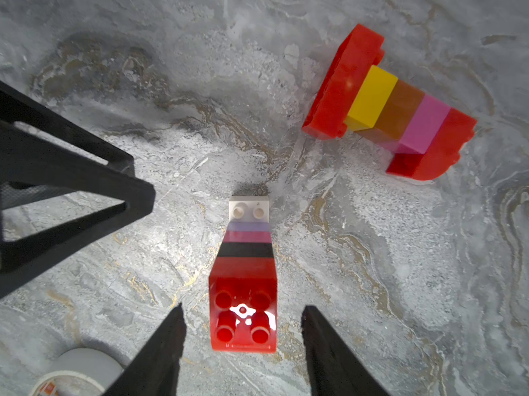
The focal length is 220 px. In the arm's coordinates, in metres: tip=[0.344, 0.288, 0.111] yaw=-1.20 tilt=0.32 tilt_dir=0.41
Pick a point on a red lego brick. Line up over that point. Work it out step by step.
Red lego brick: at (243, 278)
Where the gripper would land: (247, 307)
Offset right in the picture ≈ -0.001 m
Offset up in the picture ≈ 0.013 m
Picture right, in the arm's axes = (cos(yaw), sin(yaw)) = (cos(-1.20), sin(-1.20)) = (0.362, -0.932)
Picture up, in the arm's axes = (-sin(yaw), cos(yaw)) = (0.932, 0.362)
Move = offset right × picture right + offset up × picture up = -0.001 × (0.362, -0.932) + 0.013 × (0.932, 0.362) = (0.012, 0.006) m
Goal = tip + move = (0.344, 0.288) + (0.012, 0.006) = (0.356, 0.294) m
Length of the move = √(0.012² + 0.006²) = 0.013 m
Lined up already (within 0.02 m)? 0.013 < 0.02, so yes
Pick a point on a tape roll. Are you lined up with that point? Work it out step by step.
Tape roll: at (84, 363)
Where the gripper would land: (247, 307)
Offset right in the picture ≈ -0.155 m
Offset up in the picture ≈ -0.116 m
Picture right, in the arm's axes = (cos(yaw), sin(yaw)) = (cos(-1.20), sin(-1.20)) = (0.362, -0.932)
Picture up, in the arm's axes = (-sin(yaw), cos(yaw)) = (0.932, 0.362)
Move = offset right × picture right + offset up × picture up = -0.155 × (0.362, -0.932) + (-0.116) × (0.932, 0.362) = (-0.164, 0.102) m
Goal = tip + move = (0.344, 0.288) + (-0.164, 0.102) = (0.180, 0.390) m
Length of the move = √((-0.164)² + 0.102²) = 0.193 m
Lined up (within 0.02 m)? 0.193 ≥ 0.02, so no
